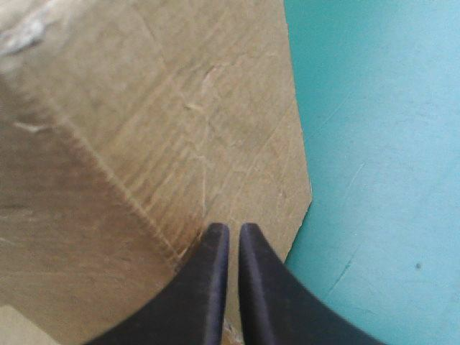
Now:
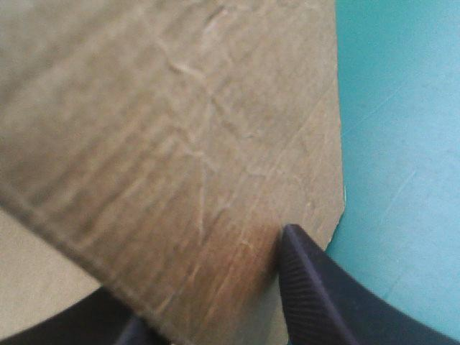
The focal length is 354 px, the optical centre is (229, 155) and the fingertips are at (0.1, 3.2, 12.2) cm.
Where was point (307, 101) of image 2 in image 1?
[274, 118]
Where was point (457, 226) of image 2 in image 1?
[399, 203]
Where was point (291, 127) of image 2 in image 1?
[262, 137]
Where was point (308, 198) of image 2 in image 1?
[280, 189]
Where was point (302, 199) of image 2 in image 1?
[275, 190]
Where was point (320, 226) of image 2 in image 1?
[291, 212]
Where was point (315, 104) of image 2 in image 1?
[280, 119]
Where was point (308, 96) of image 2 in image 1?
[274, 114]
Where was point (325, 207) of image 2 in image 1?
[295, 197]
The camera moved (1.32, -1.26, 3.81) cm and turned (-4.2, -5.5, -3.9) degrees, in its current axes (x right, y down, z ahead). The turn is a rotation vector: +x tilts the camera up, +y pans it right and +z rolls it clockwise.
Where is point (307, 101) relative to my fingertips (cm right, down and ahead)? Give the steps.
In image 1: (274, 118)
Lens distortion: small
Without the rotation = (274, 118) rotated by (4.2, 5.5, 3.9) degrees = (313, 95)
Parallax in x = 313 - 307 = 6 px, too small to triangulate
Depth by eye ≈ 11.8 cm
Right of the camera = (x - centre x) · depth / focal length = (307 - 229) · 11.8 / 354 = 2.6 cm
Down from the camera = (y - centre y) · depth / focal length = (101 - 155) · 11.8 / 354 = -1.8 cm
From the fingertips = (right, down, depth) - fingertips = (2.6, -1.8, 11.8) - (0.1, 3.2, 12.2) = (2.5, -5.0, -0.4) cm
Between the fingers? no
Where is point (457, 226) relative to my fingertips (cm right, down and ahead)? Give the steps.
In image 1: (399, 203)
Lens distortion: small
Without the rotation = (399, 203) rotated by (4.2, 5.5, 3.9) degrees = (438, 192)
Parallax in y = 192 - 226 = -34 px
Pixels from centre = 192 - 155 = 37 px
Depth = (focal length · move down - pixels from centre · move ahead) / parallax = (354 · (-1.26) - 37 · 3.81) / (-34) = (-446.04 - 140.97) / (-34) = -587.01 / (-34) = 17.3 cm
Right of the camera ≈ 11.0 cm
Down from the camera ≈ 3.4 cm
From the fingertips = (right, down, depth) - fingertips = (11.0, 3.4, 17.3) - (0.1, 3.2, 12.2) = (10.9, 0.2, 5.1) cm
Between the fingers? no
